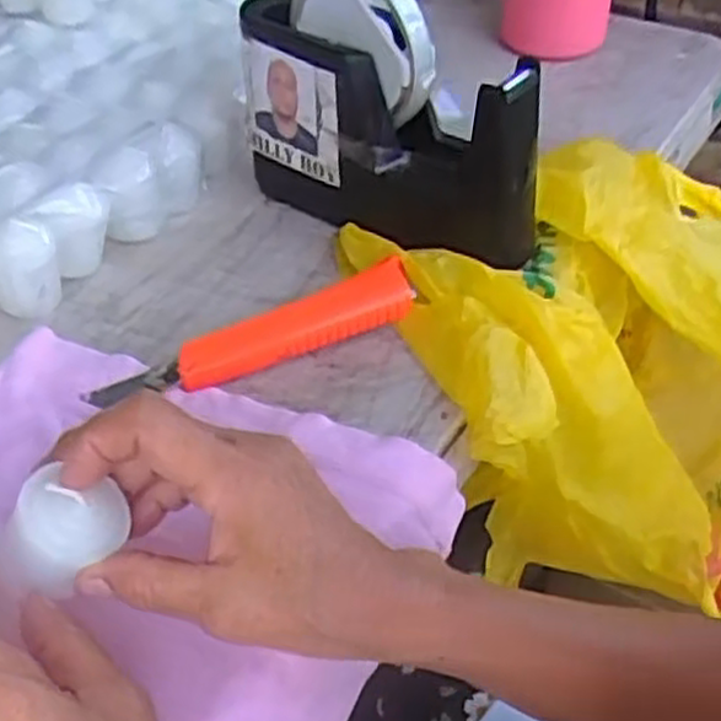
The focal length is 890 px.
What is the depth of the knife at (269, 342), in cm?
43.4
